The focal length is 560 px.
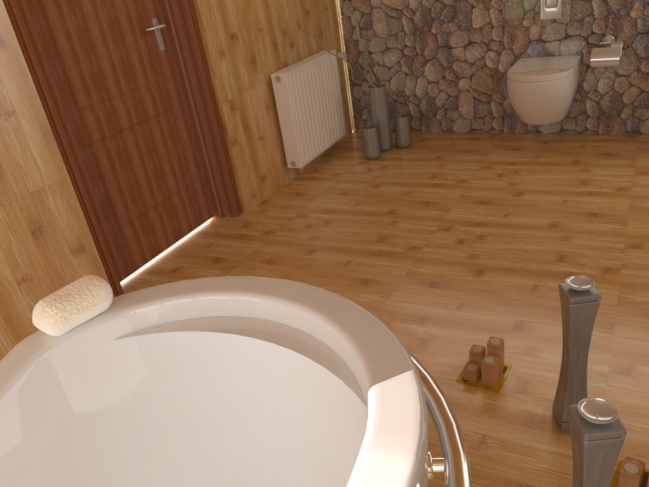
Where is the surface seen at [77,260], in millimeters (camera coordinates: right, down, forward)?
(-1035, 73, 2358)

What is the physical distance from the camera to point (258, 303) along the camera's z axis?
1177 millimetres

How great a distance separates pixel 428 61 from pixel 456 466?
3.49m

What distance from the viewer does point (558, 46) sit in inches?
138

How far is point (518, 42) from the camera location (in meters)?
3.60

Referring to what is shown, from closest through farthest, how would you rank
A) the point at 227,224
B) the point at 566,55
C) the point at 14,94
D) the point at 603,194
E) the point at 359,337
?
1. the point at 359,337
2. the point at 14,94
3. the point at 603,194
4. the point at 227,224
5. the point at 566,55

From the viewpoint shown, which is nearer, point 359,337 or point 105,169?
point 359,337

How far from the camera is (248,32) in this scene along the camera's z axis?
3.20 metres

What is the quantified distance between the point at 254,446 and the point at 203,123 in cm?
216

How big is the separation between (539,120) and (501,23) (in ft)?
2.31

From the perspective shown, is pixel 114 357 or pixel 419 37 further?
pixel 419 37

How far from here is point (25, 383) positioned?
1.09m

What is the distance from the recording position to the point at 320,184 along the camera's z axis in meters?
3.59

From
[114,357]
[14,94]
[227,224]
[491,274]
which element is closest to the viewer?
[114,357]

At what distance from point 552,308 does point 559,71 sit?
1674 mm

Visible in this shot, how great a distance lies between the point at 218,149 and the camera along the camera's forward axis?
10.3ft

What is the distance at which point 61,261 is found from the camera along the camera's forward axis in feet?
7.52

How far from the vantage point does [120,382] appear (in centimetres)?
124

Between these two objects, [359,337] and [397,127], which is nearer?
[359,337]

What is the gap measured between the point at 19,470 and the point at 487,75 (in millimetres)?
3541

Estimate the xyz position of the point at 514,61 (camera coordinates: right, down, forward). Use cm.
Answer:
(124, -119, 366)

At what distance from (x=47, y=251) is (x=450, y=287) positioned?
163 cm

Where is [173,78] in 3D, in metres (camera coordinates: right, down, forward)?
(-0.79, -0.86, 2.94)
